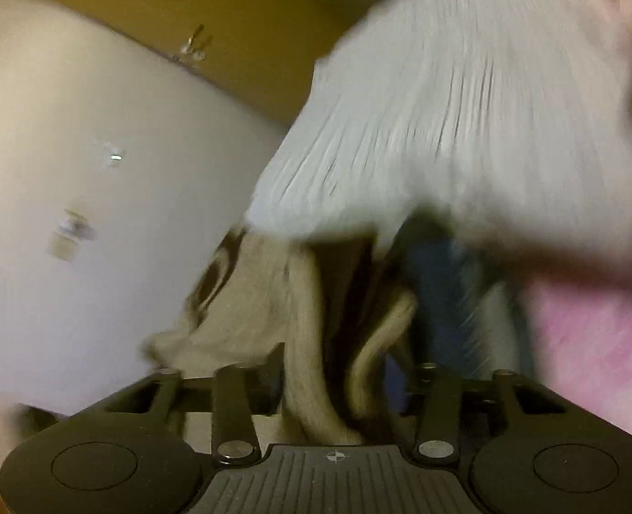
[INFO] the wooden door at (176, 12) depth (from camera): 1074 mm.
[INFO] the spot at pixel (113, 348) depth (from camera): 1061 mm.
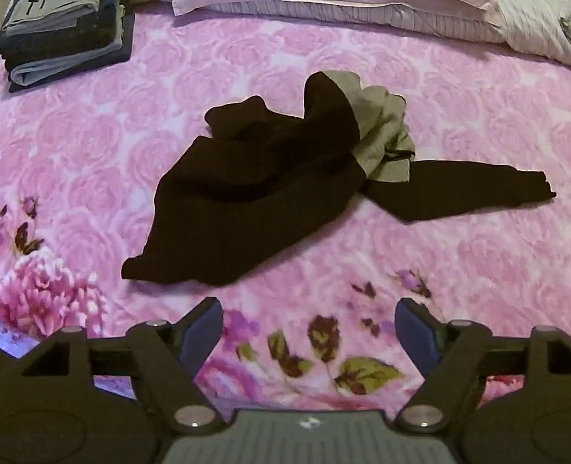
[INFO] the spot at pixel (65, 396) depth (from camera): 65 mm.
[INFO] the spot at pixel (550, 63) depth (from camera): 752 mm.
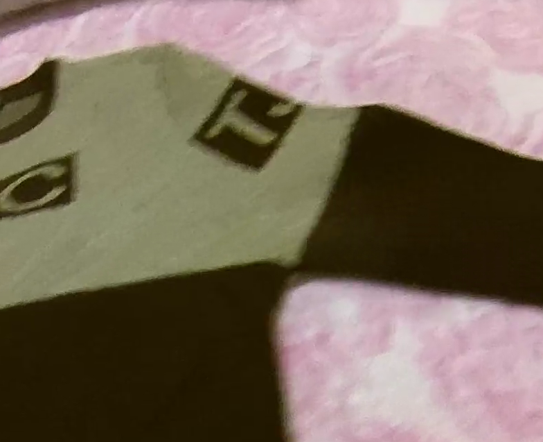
[INFO] the sweater at (25, 373) depth (from camera): 220 mm.
[INFO] the pink bedspread at (530, 415) depth (from camera): 216 mm.
